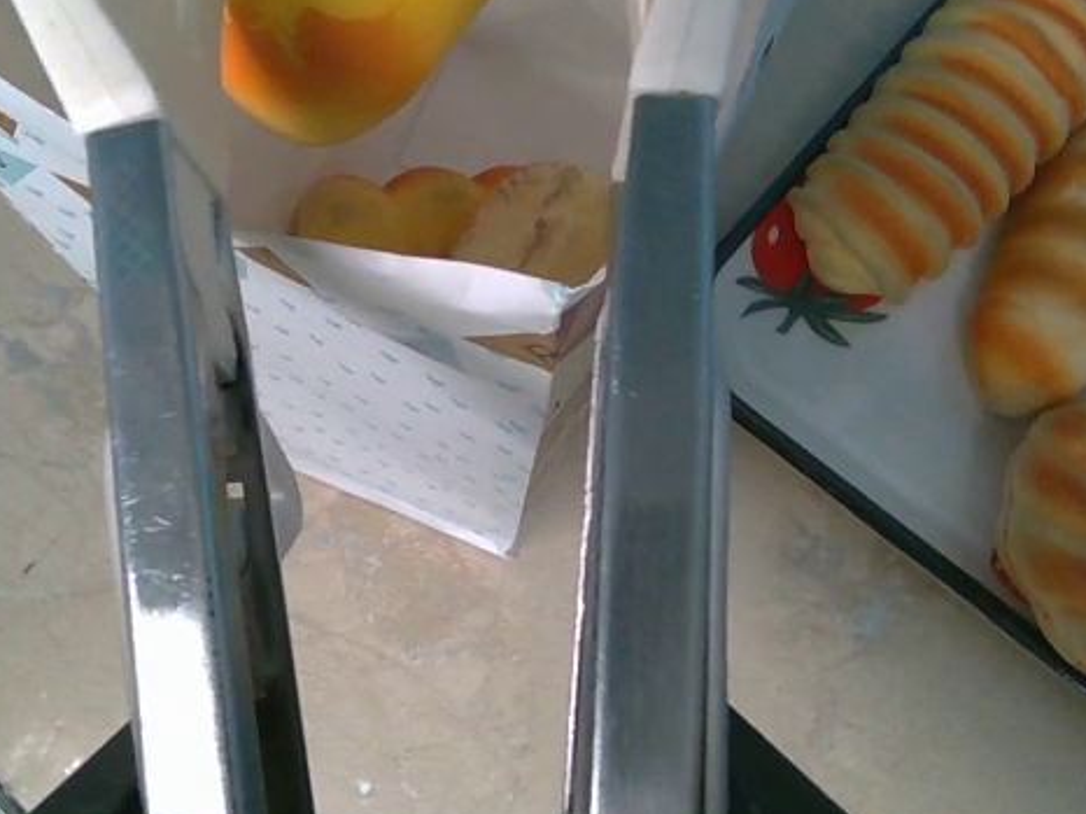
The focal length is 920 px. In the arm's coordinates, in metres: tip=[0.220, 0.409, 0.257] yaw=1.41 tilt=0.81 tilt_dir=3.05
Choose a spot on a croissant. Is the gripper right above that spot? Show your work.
Croissant: pixel (1068, 304)
Going straight down, the gripper lands at: (489, 699)
Error right in the image ≈ 0.207 m
Error up in the image ≈ 0.130 m
Image right, in the arm's axes = (cos(yaw), sin(yaw)) = (cos(1.41), sin(1.41)) = (0.160, 0.987)
Image up, in the arm's axes = (-sin(yaw), cos(yaw)) = (-0.987, 0.160)
Move = error right × image right + error up × image up = 0.207 × (0.160, 0.987) + 0.130 × (-0.987, 0.160) = (-0.095, 0.225) m
Target = tip + move = (0.220, 0.409) + (-0.095, 0.225) = (0.125, 0.634) m
Length of the move = √((-0.095)² + 0.225²) = 0.244 m
Lined up (within 0.02 m)? 0.244 ≥ 0.02, so no
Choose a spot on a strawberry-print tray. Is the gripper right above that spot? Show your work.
Strawberry-print tray: pixel (851, 386)
Going straight down, the gripper lands at: (489, 699)
Error right in the image ≈ 0.141 m
Error up in the image ≈ 0.112 m
Image right, in the arm's axes = (cos(yaw), sin(yaw)) = (cos(1.41), sin(1.41)) = (0.160, 0.987)
Image up, in the arm's axes = (-sin(yaw), cos(yaw)) = (-0.987, 0.160)
Move = error right × image right + error up × image up = 0.141 × (0.160, 0.987) + 0.112 × (-0.987, 0.160) = (-0.088, 0.157) m
Target = tip + move = (0.220, 0.409) + (-0.088, 0.157) = (0.132, 0.566) m
Length of the move = √((-0.088)² + 0.157²) = 0.180 m
Lined up (within 0.02 m)? 0.180 ≥ 0.02, so no
